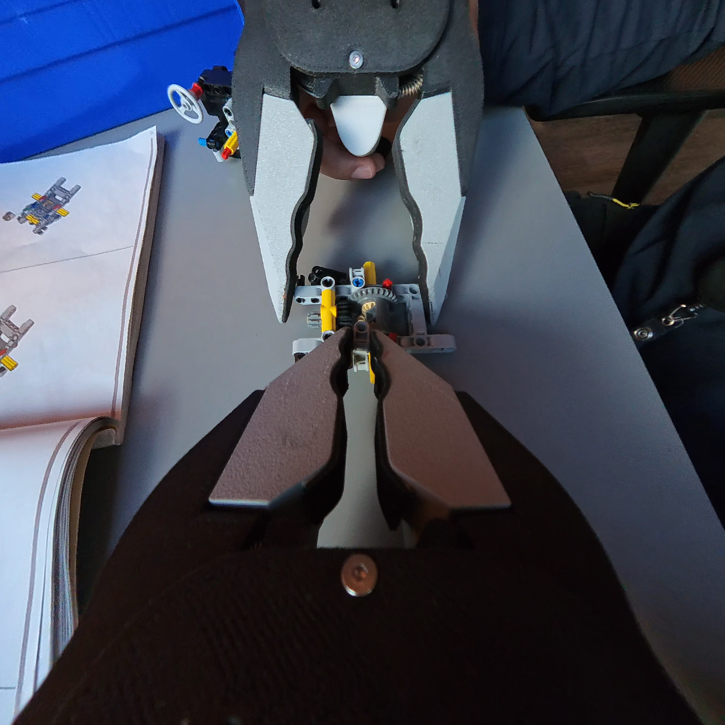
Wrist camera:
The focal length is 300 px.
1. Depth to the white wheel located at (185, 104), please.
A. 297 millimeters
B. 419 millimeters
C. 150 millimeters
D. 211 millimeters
D
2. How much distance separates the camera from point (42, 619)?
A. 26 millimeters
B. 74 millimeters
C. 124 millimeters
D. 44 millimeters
C
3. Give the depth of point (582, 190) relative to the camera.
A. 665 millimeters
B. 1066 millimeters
B
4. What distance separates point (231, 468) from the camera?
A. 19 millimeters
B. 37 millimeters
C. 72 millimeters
C
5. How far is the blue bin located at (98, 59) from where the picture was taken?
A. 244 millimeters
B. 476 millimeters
A
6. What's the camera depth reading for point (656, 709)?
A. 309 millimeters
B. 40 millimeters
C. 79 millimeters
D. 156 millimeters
B
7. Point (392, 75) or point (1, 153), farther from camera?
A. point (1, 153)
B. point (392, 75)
A
